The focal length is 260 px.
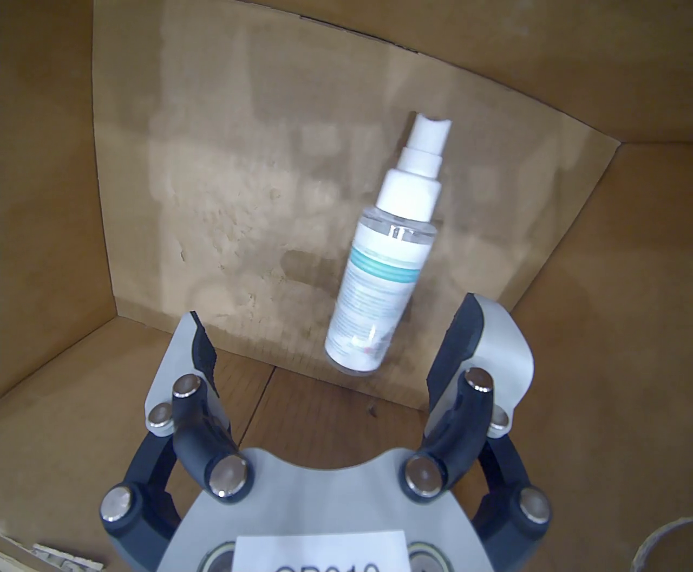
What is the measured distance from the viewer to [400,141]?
0.429ft

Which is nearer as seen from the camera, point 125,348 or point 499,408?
point 499,408

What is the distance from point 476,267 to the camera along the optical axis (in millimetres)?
155

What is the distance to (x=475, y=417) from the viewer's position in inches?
2.64

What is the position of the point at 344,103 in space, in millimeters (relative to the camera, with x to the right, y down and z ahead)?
(3, -89, 126)

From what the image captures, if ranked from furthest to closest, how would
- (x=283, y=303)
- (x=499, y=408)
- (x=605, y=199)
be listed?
(x=283, y=303) → (x=605, y=199) → (x=499, y=408)

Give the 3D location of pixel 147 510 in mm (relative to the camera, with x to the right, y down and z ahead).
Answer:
(-47, 56, 60)

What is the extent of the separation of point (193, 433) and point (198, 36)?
172mm

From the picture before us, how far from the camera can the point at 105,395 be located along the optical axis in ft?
0.510

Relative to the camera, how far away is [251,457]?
5.9 centimetres

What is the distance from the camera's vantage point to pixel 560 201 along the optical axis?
0.430 feet

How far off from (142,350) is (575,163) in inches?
11.58

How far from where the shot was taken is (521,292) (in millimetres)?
158

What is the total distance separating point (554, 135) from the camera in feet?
0.390

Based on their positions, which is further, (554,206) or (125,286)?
(125,286)

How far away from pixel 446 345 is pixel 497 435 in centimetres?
3.1

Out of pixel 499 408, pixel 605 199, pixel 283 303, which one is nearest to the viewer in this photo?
pixel 499 408

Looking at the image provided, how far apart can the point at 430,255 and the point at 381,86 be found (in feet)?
0.304

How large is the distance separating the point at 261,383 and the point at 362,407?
8.2cm

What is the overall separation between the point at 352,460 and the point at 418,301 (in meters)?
0.114

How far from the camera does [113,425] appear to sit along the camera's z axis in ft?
0.470

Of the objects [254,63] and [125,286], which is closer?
[254,63]

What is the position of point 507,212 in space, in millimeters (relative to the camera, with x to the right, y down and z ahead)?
(92, -38, 138)
